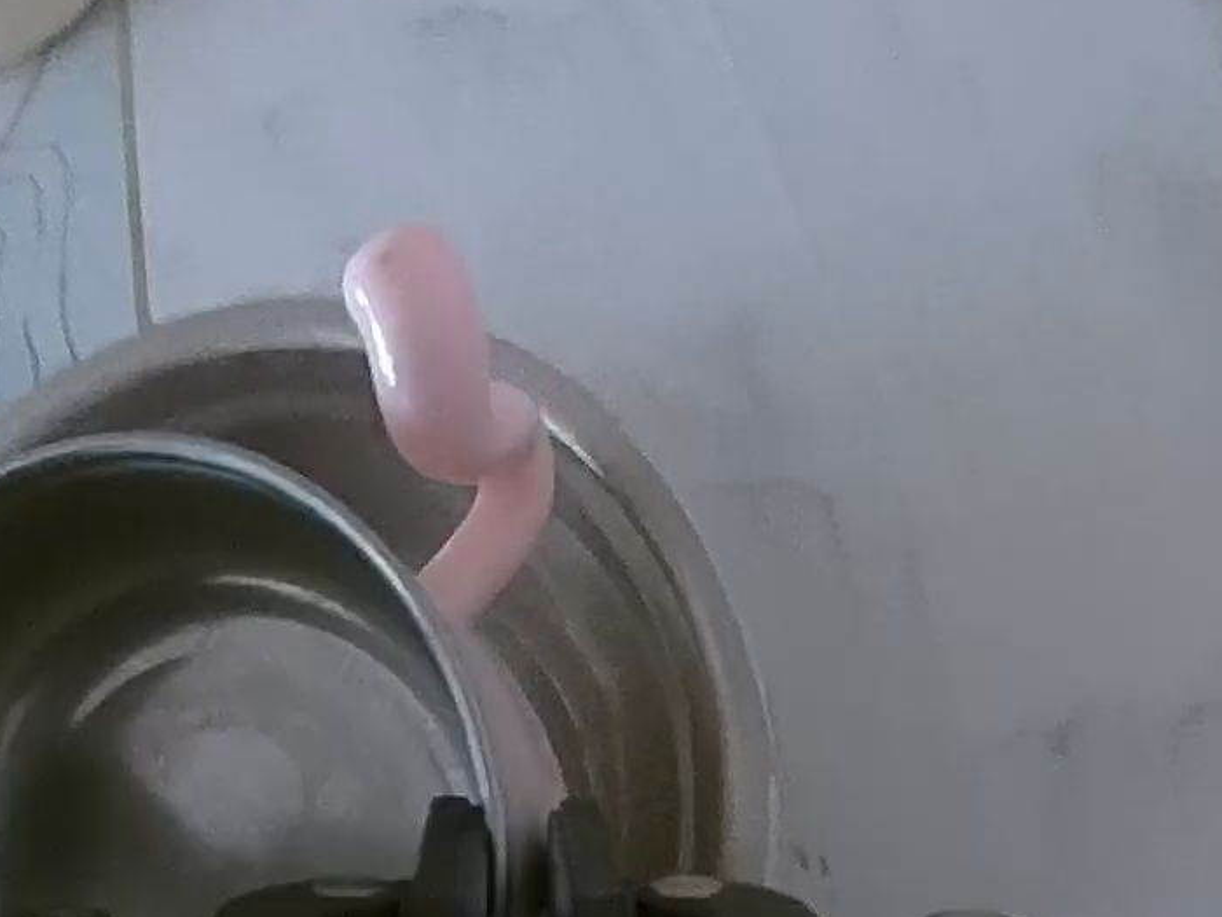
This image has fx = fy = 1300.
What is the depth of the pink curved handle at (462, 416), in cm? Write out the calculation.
Physical size ≈ 1.8 cm
Opposite edges: (392, 436), (529, 398)
Size in pixels = √((529 - 392)² + (436 - 398)²) = 142 px
Depth = focal length × physical size / size in pixels = 1300 × 1.8 / 142 = 16.5 cm
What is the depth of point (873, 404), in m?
0.268
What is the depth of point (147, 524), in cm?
18.0
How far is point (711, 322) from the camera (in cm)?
28.3
